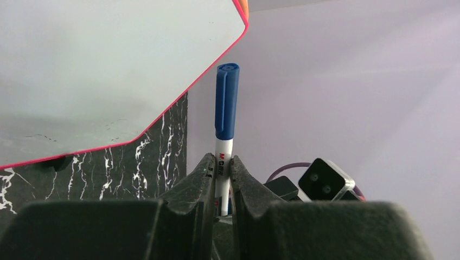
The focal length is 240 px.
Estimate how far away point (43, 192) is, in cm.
30.9
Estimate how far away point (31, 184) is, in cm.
29.5
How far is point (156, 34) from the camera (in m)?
0.23
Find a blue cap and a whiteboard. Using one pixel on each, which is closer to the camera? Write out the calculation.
Blue cap: at (227, 70), depth ≈ 11.8 cm
Whiteboard: at (104, 59), depth ≈ 21.3 cm
Depths: 11.8 < 21.3
Closer to the camera: blue cap
